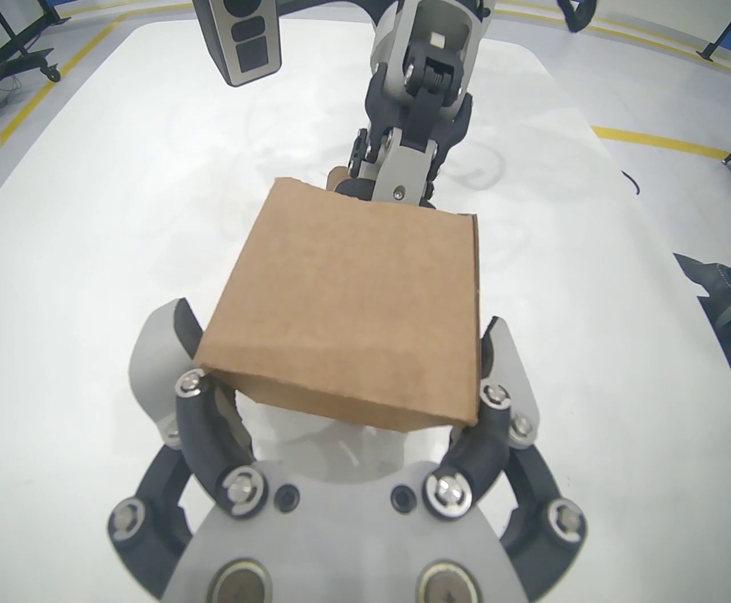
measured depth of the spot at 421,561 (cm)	4.8
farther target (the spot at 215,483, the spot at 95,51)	spot at 95,51
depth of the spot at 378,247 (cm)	9.7
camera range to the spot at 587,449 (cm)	14.3
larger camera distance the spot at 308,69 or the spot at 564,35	spot at 564,35
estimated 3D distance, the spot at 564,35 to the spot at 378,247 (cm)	310.7
